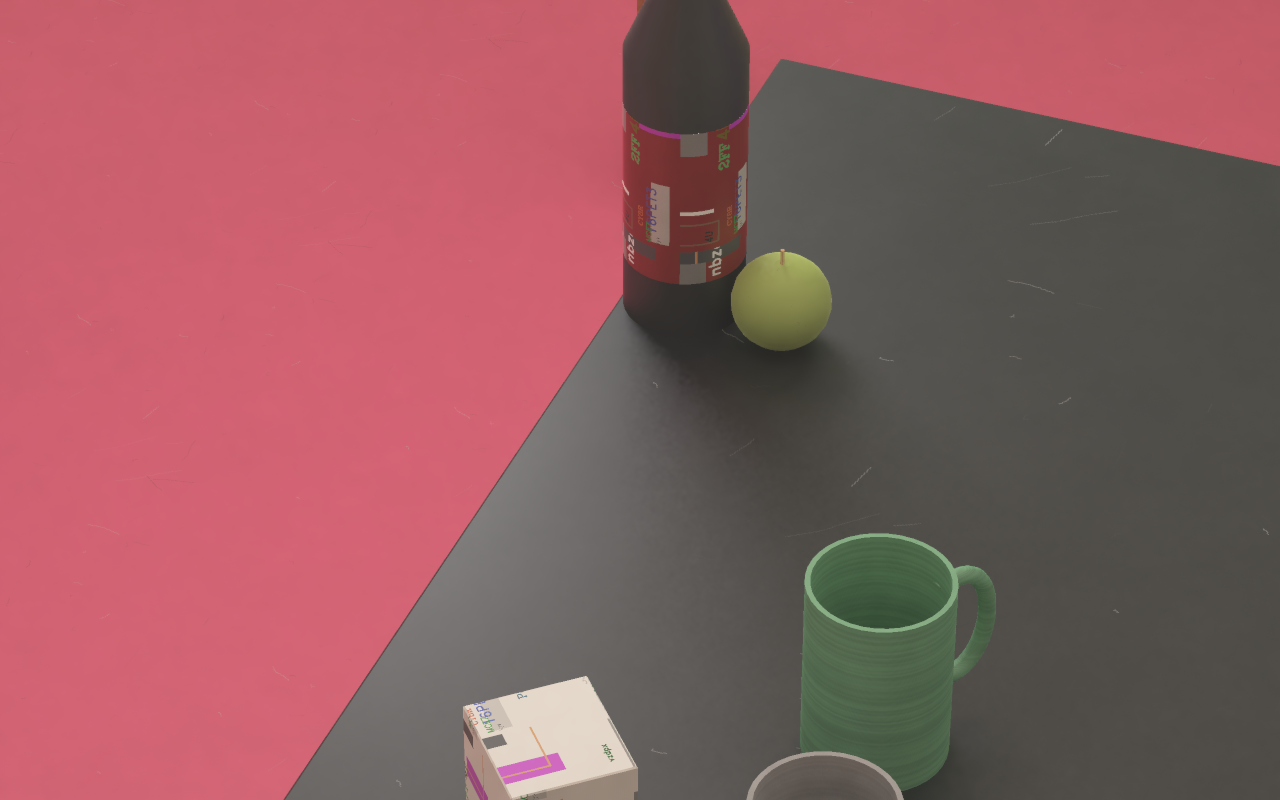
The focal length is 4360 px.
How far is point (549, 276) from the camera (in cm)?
410.6
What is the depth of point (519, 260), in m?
4.126
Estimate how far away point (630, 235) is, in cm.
265.1
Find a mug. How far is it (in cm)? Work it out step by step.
Position in the image: (886, 652)
Endpoints: (844, 752), (921, 542)
Apparent span = √((921 - 844)² + (752 - 542)²) = 224 px
Real span ≈ 12.0 cm
Depth = focal length × real span / apparent span = 4360 × 12.0 / 224 = 233.6 cm
